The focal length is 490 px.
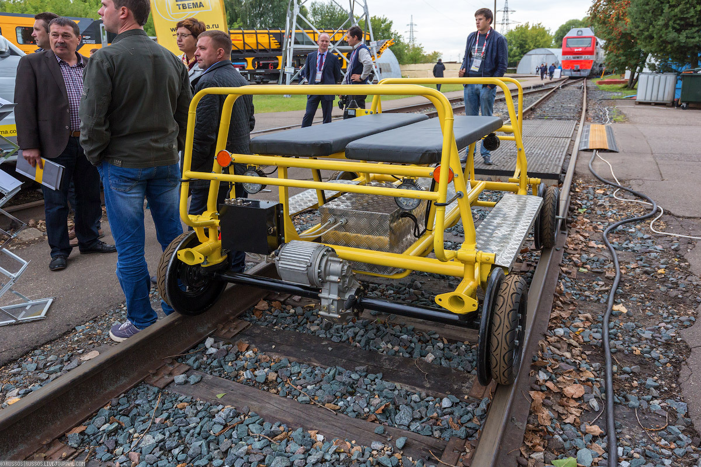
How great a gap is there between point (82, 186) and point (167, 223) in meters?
2.07

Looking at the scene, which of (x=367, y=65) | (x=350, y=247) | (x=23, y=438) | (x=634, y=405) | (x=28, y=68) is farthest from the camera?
(x=367, y=65)

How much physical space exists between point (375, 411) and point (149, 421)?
1.22 metres

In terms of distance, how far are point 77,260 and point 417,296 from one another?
11.6 ft

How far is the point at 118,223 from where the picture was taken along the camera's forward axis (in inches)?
128

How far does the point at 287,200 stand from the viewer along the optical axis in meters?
3.50

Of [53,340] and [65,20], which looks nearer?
[53,340]

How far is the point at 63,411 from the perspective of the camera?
2582mm

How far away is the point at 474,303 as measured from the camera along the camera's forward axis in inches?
107

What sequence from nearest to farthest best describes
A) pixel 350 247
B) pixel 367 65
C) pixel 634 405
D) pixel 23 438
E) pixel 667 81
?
pixel 23 438
pixel 634 405
pixel 350 247
pixel 367 65
pixel 667 81

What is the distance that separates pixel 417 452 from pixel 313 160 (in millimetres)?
1741

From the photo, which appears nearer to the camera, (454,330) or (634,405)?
(634,405)

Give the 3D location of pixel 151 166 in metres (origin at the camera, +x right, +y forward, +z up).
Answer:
(-1.32, 3.27, 0.45)

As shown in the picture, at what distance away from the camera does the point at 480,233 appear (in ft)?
11.7

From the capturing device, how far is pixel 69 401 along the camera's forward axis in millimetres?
2617

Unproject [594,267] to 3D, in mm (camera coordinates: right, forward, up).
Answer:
(2430, 4914, -340)

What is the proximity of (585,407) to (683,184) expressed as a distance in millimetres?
6753

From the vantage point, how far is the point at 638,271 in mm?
4844

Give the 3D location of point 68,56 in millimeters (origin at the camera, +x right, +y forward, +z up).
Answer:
(-2716, 4754, 1705)

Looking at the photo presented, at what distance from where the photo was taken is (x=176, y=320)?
331cm

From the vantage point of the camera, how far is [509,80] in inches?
198

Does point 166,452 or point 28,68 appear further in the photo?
point 28,68

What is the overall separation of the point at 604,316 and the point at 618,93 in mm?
30595
